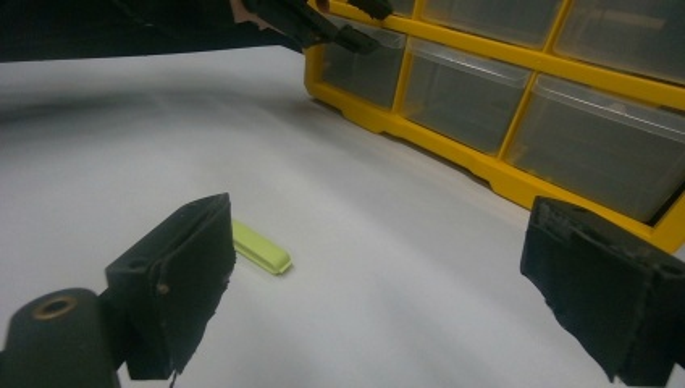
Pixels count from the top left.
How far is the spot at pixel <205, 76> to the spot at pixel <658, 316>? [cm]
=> 52.4 cm
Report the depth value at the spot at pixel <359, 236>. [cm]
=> 24.8 cm
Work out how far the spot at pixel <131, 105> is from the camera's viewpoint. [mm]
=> 380 mm
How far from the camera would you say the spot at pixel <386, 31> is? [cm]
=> 35.0 cm
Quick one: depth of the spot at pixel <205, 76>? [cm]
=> 48.7 cm
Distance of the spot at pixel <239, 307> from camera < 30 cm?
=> yes
